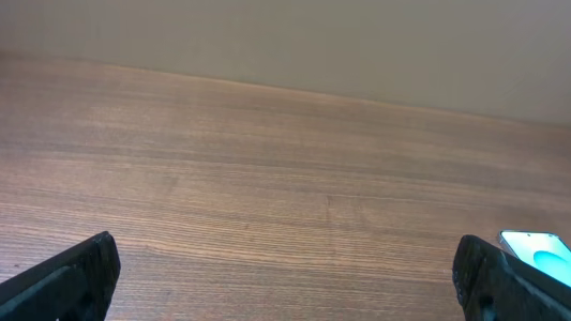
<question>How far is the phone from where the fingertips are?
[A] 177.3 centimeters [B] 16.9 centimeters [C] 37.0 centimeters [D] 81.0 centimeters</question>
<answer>C</answer>
